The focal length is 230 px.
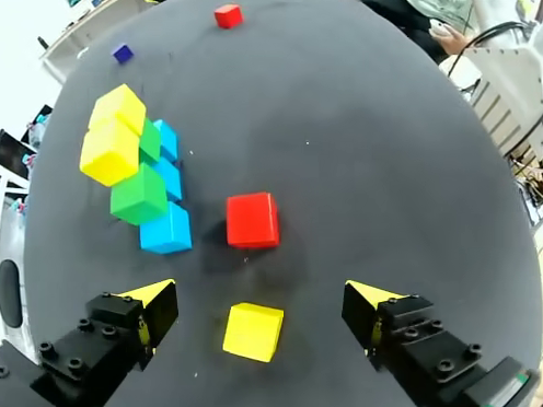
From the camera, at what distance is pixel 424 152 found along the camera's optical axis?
0.560ft

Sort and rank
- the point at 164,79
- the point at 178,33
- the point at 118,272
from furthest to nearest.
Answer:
the point at 178,33 → the point at 164,79 → the point at 118,272

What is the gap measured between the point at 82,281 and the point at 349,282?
0.254 m

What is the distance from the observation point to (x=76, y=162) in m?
0.233

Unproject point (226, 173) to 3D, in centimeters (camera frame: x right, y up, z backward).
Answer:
(-3.8, 2.5, -19.0)

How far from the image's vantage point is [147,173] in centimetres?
13.7

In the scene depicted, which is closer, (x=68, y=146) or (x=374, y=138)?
(x=374, y=138)

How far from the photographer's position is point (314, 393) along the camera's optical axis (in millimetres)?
124

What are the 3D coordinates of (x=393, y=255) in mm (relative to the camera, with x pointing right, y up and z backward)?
(90, -38, -150)

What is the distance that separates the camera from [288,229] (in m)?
0.168

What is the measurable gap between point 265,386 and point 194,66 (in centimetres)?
34.9

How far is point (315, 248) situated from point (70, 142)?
15.09 inches

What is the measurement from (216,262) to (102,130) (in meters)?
0.125

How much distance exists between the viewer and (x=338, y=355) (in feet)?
0.434

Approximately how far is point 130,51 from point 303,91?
34.0cm

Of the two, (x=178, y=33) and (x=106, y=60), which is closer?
(x=178, y=33)

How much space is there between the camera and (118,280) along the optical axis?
0.562 ft

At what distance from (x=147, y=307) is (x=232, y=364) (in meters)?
0.107

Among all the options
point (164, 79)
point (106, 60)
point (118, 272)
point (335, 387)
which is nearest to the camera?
point (335, 387)

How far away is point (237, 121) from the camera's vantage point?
8.10 inches

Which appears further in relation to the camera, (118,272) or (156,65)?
(156,65)

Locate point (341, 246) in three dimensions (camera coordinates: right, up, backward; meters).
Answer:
(0.050, -0.031, -0.158)

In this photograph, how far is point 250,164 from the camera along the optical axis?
189mm
